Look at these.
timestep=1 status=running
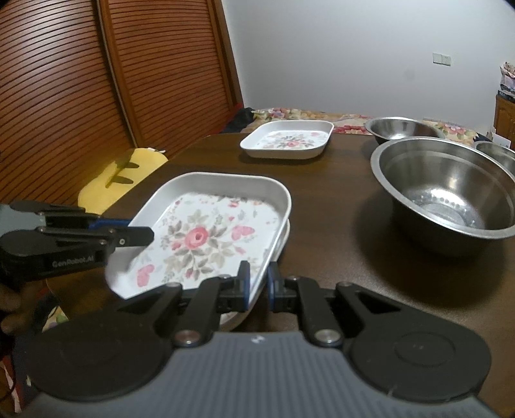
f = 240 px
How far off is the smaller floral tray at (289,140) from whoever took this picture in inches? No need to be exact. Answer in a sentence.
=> That's 16 in.
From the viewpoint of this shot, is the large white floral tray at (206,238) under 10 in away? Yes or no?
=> Yes
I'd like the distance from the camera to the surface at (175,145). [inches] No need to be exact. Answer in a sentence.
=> That's 41 in.
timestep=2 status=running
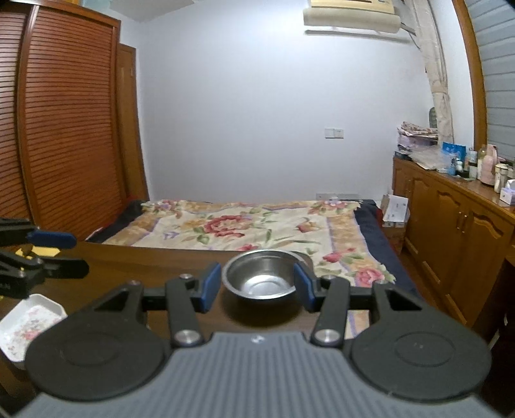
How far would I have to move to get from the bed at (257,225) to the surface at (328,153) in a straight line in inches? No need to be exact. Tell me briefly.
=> Best guess: 47 in.
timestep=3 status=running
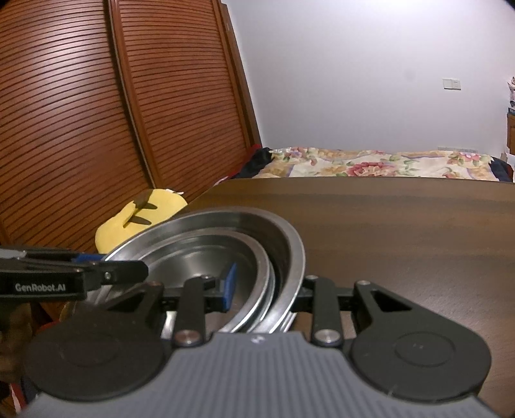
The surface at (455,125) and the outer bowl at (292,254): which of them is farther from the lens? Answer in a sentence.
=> It would be the surface at (455,125).
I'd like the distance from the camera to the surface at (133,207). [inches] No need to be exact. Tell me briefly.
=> Close to 29 in.
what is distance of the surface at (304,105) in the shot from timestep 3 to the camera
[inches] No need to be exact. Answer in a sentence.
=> The surface at (304,105) in the shot from timestep 3 sits about 81 in away.
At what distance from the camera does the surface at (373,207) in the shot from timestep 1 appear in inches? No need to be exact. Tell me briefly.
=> 9 in or so.
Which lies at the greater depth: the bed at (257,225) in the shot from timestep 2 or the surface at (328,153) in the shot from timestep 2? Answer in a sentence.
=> It's the surface at (328,153) in the shot from timestep 2.
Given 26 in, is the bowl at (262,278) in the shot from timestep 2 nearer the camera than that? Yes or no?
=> Yes
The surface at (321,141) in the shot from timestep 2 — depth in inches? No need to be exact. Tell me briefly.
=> Maybe 81 in.
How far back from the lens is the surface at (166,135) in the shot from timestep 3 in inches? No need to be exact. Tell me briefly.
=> 37 in from the camera.
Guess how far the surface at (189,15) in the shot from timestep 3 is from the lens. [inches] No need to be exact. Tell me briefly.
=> Roughly 35 in.
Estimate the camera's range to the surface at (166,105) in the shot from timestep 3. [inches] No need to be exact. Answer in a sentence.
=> It's about 36 in away.
